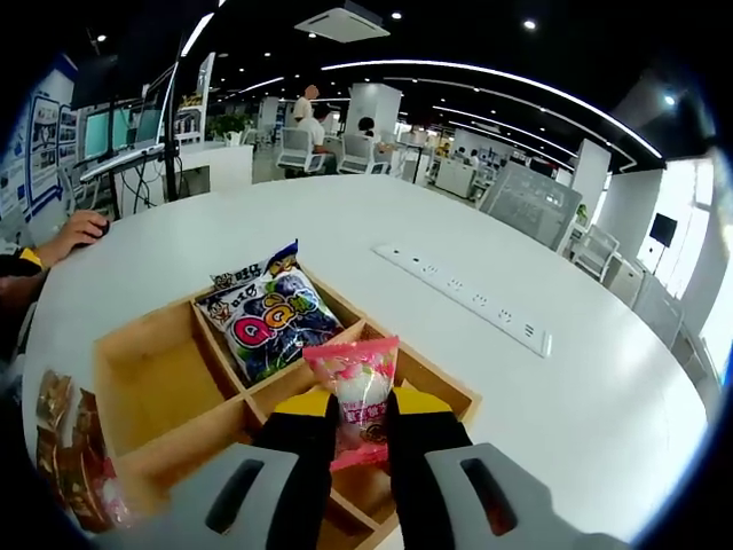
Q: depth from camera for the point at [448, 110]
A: 4336mm
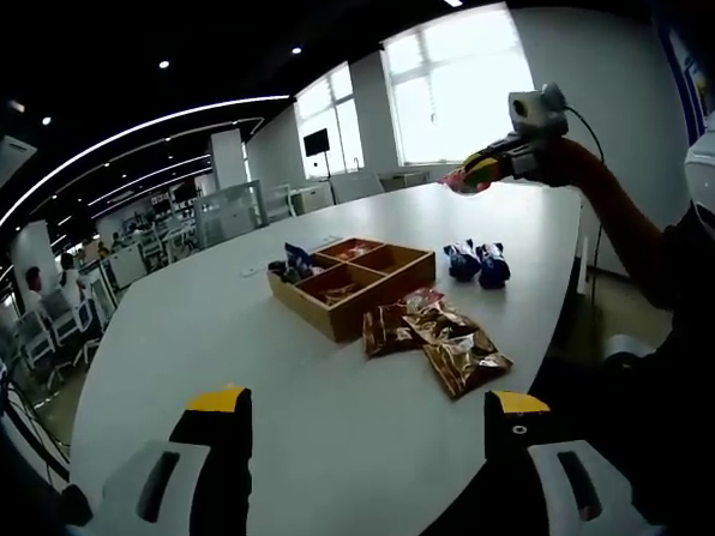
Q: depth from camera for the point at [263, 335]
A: 328mm
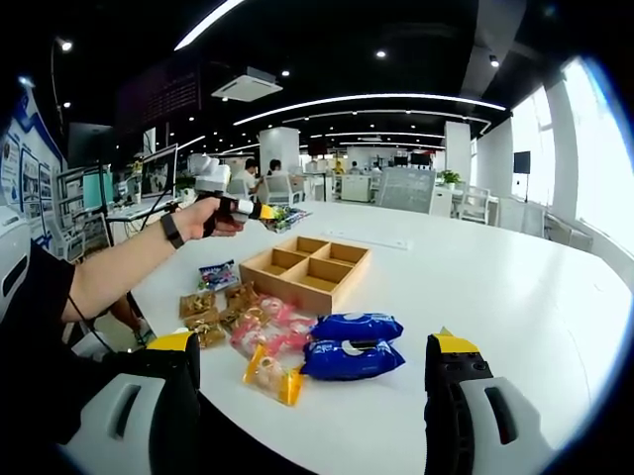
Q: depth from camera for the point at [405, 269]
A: 448mm
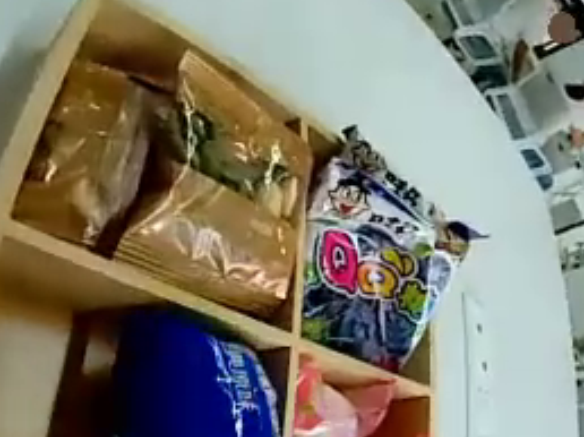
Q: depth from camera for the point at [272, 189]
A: 159mm
